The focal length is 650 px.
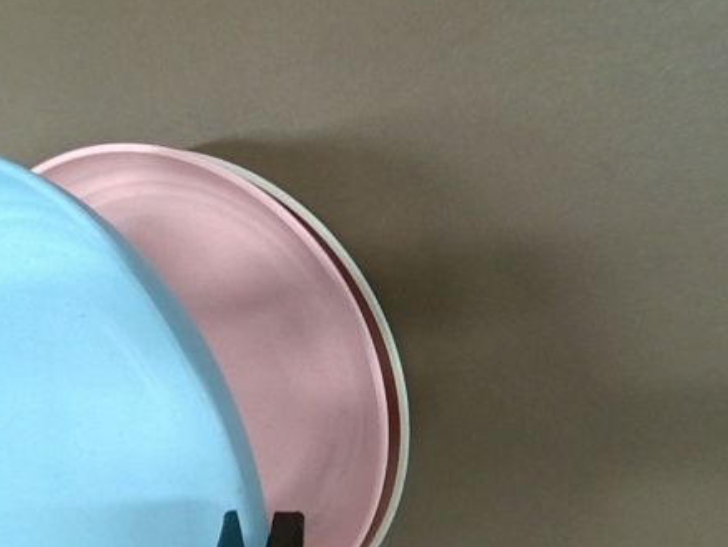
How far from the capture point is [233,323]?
9.41 inches

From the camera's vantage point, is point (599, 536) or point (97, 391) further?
point (599, 536)

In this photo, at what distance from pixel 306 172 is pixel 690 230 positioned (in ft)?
0.434

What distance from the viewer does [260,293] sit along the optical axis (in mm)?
233

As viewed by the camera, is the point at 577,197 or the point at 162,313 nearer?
the point at 162,313

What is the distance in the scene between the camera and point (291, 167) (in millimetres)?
249

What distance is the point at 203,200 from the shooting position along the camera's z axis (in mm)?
231

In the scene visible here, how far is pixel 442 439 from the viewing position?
0.247 metres

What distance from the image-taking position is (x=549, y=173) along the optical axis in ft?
0.736

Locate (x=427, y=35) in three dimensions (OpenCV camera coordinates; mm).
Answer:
(22, -82, 230)

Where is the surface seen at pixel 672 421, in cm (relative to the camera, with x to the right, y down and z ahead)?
(10.4, 5.0, 22.4)

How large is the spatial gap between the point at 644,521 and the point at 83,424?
7.66 inches

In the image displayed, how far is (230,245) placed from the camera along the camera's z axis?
0.758ft

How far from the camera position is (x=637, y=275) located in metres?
0.221

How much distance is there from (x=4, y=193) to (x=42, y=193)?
2.9cm

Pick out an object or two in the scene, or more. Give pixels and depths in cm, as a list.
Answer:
- pink plate (288, 344): 23.3 cm
- blue plate (20, 411): 19.8 cm

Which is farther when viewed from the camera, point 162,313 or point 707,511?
point 707,511

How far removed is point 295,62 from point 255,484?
0.539 feet
